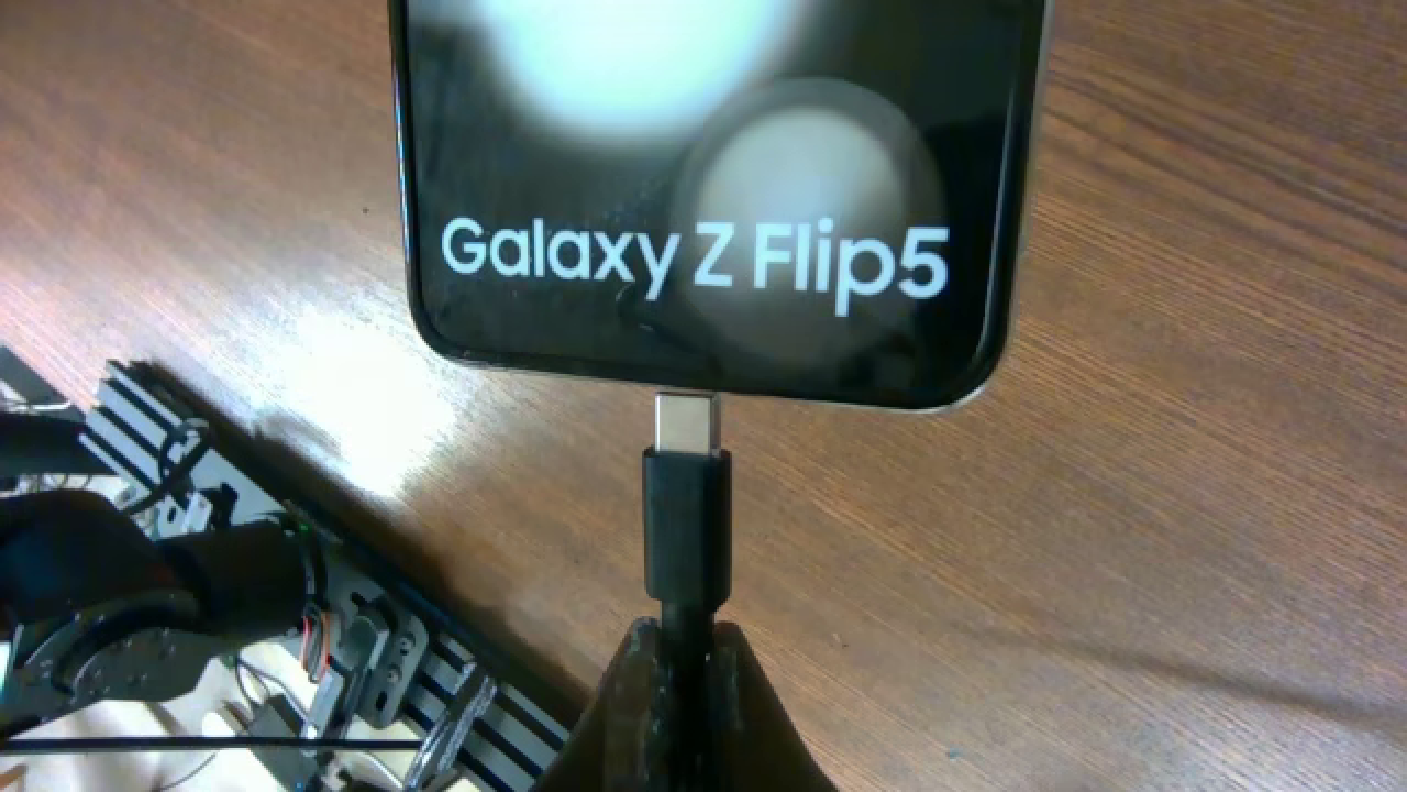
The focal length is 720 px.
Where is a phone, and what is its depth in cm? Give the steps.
Location: (715, 174)
Opposite edges: (403, 204), (1025, 204)
Apparent size = 1025 - 403 = 622 px
Real size ≈ 6.8 cm
Depth = focal length * real size / apparent size = 720 * 6.8 / 622 = 7.9 cm
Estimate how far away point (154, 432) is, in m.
0.43
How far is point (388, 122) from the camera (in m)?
0.40
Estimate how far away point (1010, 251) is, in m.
0.07
